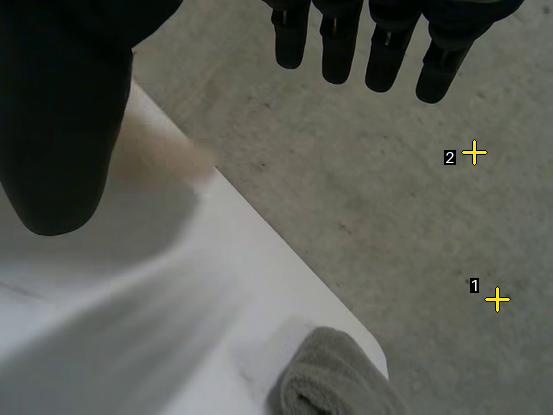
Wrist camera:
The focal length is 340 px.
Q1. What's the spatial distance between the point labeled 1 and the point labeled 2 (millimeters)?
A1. 277mm

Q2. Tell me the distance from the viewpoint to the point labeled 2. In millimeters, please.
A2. 601mm

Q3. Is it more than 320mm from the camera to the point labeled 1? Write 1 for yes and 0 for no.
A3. 1

